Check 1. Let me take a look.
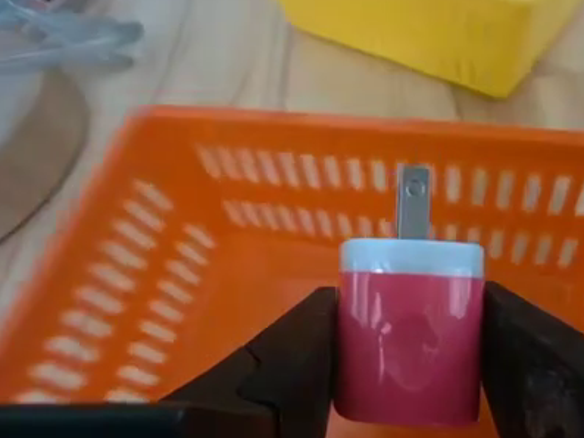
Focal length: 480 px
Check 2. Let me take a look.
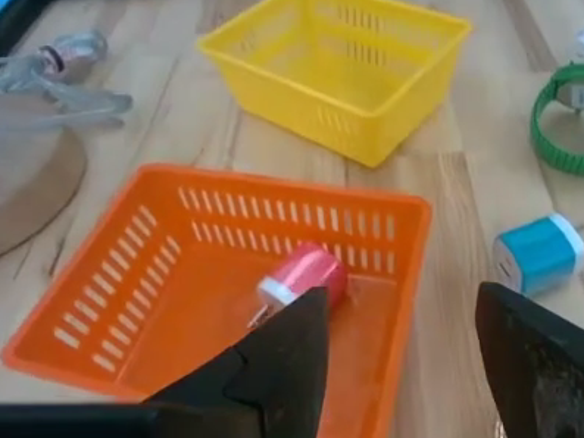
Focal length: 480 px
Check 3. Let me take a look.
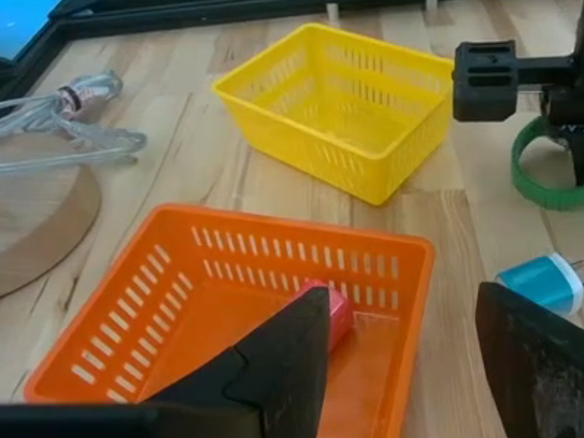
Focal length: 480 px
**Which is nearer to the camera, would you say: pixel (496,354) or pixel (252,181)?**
pixel (496,354)

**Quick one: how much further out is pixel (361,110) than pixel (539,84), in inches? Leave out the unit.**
6.0

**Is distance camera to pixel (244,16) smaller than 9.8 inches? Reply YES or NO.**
NO.

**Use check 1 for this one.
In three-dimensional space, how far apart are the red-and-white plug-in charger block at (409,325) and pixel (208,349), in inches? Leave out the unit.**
4.0

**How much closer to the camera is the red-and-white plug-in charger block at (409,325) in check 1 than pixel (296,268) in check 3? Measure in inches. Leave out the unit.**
7.1

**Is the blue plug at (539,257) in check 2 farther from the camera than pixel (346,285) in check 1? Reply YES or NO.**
YES.

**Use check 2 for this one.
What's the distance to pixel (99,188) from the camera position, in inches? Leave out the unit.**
13.7

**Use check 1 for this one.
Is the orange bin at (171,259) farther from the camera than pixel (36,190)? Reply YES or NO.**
NO.

